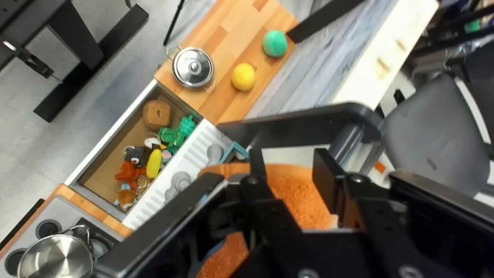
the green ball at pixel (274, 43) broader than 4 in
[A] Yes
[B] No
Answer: [B] No
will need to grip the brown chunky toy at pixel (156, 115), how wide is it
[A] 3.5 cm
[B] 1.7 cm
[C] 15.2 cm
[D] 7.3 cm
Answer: [D] 7.3 cm
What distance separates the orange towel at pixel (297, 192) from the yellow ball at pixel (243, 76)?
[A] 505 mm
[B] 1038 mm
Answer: [A] 505 mm
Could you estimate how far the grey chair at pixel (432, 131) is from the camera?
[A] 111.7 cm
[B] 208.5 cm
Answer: [A] 111.7 cm
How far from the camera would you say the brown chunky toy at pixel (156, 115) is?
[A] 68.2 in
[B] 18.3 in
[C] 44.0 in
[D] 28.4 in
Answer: [D] 28.4 in
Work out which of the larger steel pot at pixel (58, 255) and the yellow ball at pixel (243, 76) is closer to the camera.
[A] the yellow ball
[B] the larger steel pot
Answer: [B] the larger steel pot
